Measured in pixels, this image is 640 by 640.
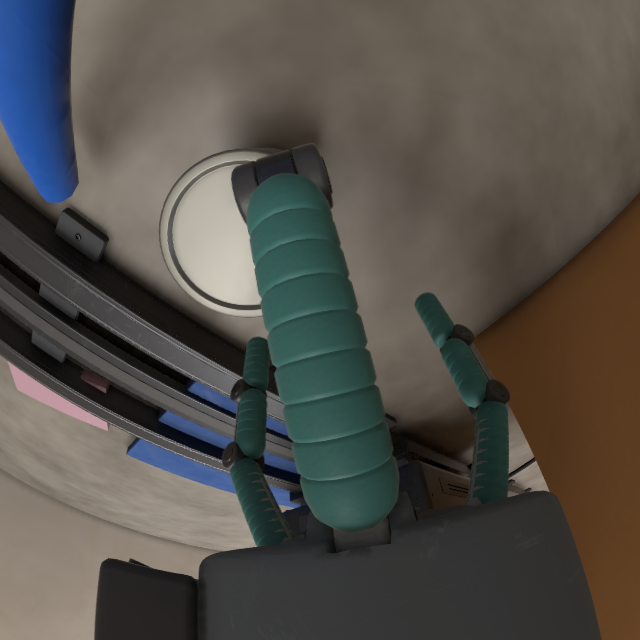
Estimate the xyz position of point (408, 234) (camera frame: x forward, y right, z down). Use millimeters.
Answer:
(270, 83, -80)

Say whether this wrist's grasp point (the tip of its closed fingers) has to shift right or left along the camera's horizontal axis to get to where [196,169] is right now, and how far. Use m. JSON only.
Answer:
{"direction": "left", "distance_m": 0.059}

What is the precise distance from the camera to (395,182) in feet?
0.780

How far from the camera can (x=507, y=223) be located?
0.873 feet

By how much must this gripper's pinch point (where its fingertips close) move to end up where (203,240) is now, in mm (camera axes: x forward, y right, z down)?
(-41, -60, -17)

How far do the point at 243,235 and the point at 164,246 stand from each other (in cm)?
4.0

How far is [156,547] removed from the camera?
109.0 centimetres

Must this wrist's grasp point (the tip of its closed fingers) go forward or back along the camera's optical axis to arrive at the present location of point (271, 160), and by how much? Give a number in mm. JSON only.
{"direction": "back", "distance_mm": 122}

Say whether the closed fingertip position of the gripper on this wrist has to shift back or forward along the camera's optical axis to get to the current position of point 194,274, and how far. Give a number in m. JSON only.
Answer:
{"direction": "back", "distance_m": 0.032}

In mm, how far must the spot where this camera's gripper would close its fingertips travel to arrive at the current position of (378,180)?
123

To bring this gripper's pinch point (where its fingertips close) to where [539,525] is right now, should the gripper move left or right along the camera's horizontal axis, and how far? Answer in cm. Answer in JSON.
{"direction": "right", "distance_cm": 3.2}

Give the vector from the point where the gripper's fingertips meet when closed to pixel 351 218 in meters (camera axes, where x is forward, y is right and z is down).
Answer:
(0.082, 0.022, -0.069)

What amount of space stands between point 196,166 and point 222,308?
2.83 inches

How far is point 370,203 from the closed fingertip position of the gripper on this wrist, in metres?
0.116

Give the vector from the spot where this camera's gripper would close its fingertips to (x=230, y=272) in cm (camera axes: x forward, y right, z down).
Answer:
(-3.1, -4.9, -0.3)

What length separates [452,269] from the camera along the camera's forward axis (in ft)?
0.979

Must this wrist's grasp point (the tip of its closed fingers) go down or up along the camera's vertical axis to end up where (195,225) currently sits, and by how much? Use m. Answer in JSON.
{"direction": "up", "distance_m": 0.024}

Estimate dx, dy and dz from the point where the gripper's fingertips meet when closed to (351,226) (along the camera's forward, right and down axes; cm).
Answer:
(8.7, 2.2, -6.3)

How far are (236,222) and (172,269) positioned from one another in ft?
0.133

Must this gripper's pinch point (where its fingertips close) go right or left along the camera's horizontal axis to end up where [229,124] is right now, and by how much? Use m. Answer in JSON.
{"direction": "left", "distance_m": 0.076}
